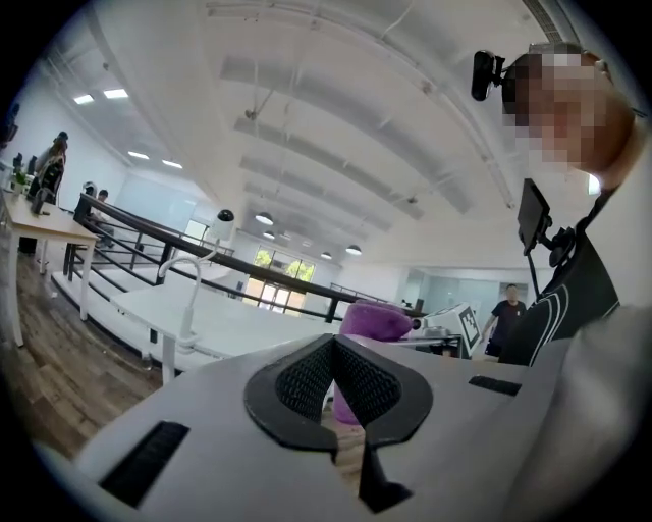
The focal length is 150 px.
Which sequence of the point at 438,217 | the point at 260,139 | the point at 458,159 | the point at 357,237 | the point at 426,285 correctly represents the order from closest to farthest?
the point at 458,159 < the point at 260,139 < the point at 438,217 < the point at 426,285 < the point at 357,237

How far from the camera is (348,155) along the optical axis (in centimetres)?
331.5

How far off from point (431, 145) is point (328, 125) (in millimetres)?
2046

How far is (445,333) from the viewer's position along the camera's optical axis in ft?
0.56

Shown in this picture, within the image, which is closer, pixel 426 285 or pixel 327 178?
pixel 327 178

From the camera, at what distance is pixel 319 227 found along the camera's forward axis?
24.453 feet

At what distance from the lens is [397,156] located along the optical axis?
8.488 ft

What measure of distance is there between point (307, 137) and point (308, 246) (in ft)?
17.29

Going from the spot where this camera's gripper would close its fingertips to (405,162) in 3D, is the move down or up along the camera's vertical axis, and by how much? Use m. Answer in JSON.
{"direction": "up", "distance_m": 1.999}

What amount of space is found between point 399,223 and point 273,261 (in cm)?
601.3

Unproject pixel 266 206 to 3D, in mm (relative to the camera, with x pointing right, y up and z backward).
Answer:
(-3011, 2445, -6706)

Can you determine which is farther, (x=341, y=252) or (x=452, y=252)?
(x=341, y=252)

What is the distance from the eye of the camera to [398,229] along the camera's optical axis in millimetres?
5666

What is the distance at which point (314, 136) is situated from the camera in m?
2.98

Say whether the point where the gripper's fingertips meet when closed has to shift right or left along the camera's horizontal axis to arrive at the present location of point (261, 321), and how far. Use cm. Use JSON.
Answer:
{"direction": "left", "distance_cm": 41.5}

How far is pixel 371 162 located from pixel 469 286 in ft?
15.90

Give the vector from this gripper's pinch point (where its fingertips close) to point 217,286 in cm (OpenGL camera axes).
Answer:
(-88.8, -16.8, -92.2)

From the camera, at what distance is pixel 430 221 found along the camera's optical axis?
4.43 meters

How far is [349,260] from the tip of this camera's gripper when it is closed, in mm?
7849

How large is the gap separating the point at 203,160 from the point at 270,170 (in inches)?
87.83

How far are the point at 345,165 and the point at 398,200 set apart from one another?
1758mm

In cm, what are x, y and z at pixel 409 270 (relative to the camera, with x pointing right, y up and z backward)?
(282.4, -43.7, -521.3)

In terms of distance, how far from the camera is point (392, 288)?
5287mm

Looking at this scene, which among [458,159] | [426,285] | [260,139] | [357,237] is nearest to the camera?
[458,159]

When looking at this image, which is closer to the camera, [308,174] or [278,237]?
[308,174]

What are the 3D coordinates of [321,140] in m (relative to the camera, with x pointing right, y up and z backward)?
(-0.217, 2.745, -3.053)

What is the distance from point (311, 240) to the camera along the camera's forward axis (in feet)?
25.57
